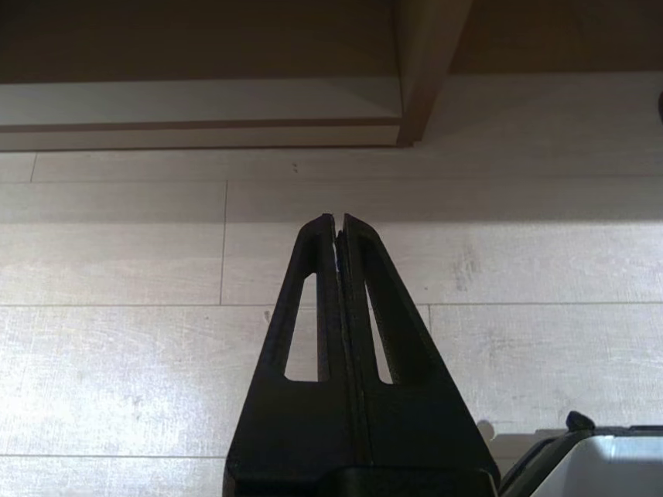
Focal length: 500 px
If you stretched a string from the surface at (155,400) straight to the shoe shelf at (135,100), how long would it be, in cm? 42.5 cm.
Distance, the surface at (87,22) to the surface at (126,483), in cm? 67.7 cm.
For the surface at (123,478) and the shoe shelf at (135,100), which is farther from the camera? The shoe shelf at (135,100).
